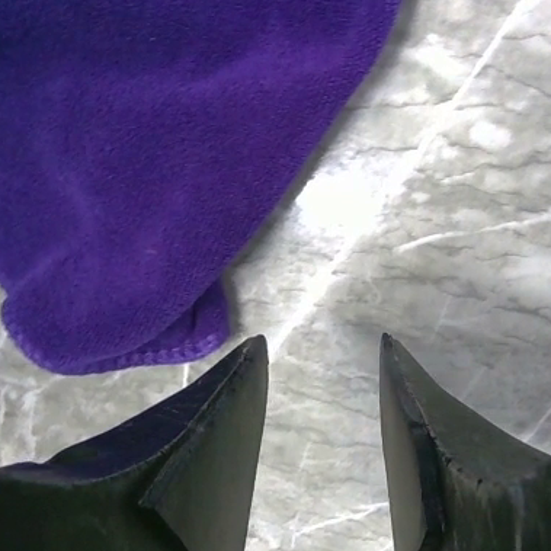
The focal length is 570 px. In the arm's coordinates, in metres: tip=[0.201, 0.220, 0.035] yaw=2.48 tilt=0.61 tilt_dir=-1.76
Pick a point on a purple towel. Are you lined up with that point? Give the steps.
Purple towel: at (95, 109)
Spot straight below the gripper: (349, 316)
Gap right in the picture ≈ -0.075 m
Gap up in the picture ≈ 0.059 m
Picture right, in the arm's axes = (cos(yaw), sin(yaw)) = (cos(2.48), sin(2.48)) = (-0.789, 0.614)
Picture up, in the arm's axes = (-sin(yaw), cos(yaw)) = (-0.614, -0.789)
Move = gap right * picture right + gap up * picture up = -0.075 * (-0.789, 0.614) + 0.059 * (-0.614, -0.789) = (0.023, -0.093) m
Target = tip + move = (0.201, 0.220) + (0.023, -0.093) = (0.224, 0.127) m
Length of the move = sqrt(0.023^2 + (-0.093)^2) = 0.096 m
Lined up (within 0.02 m)? 0.096 >= 0.02, so no
